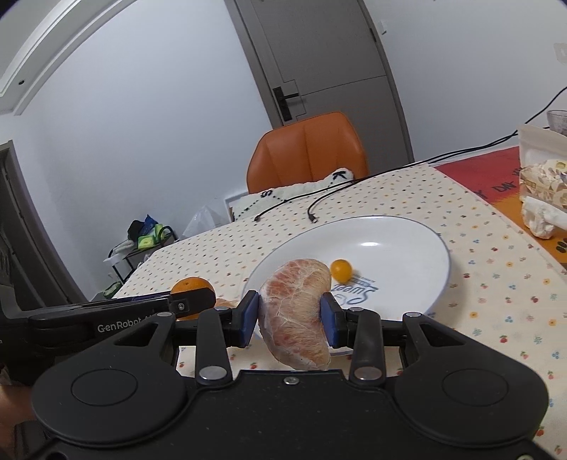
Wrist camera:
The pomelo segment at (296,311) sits 12.6 cm from the camera.
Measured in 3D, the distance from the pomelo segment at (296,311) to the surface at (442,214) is 30.8 cm.
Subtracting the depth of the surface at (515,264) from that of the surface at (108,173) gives 156.5 cm.
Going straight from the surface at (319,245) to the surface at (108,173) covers 216.6 cm.
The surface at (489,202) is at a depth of 31.7 cm.
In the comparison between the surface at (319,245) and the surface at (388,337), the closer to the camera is the surface at (388,337).
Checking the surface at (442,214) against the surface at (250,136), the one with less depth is the surface at (442,214).
